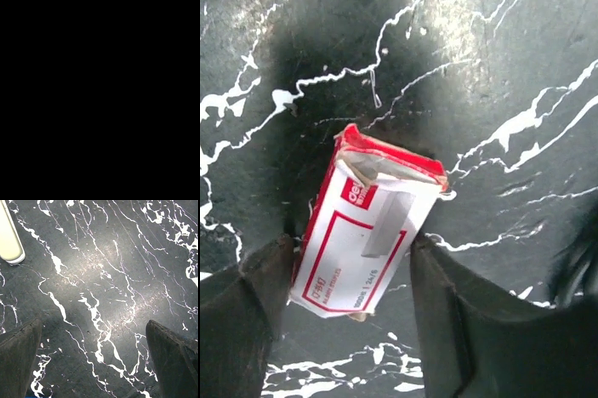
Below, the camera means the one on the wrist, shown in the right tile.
the depth at the red box near 372,202 (cm)?
Answer: 11.7 centimetres.
open gripper how much for the red box near 372,202 (cm)?
Answer: 3.6 centimetres.
